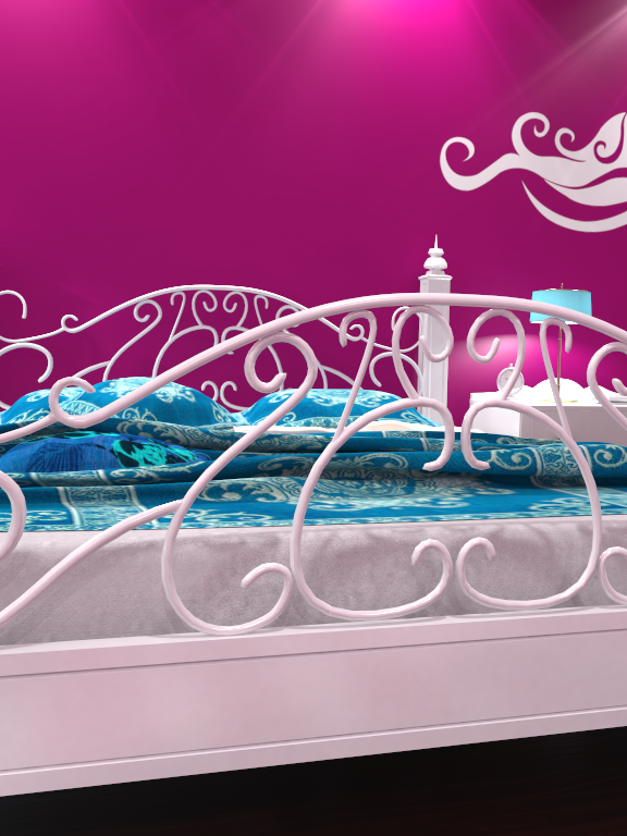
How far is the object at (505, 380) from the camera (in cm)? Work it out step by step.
Opposite edges: (501, 370), (519, 392)
Real span: about 10.7 cm
Span in the image = sqrt((519 - 501)^2 + (392 - 370)^2) = 28 px
Focal length: about 970 px
Depth = focal length * real span / span in the image = 970 * 10.7 / 28 = 370.7 cm
